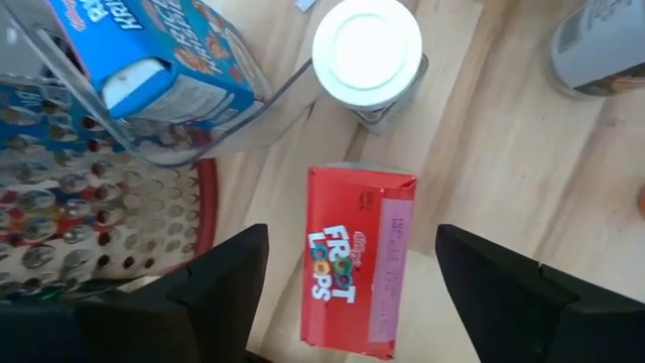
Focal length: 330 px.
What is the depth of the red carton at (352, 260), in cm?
12.5
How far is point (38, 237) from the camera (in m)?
0.141
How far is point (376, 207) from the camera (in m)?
0.120
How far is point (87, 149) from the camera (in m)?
0.163
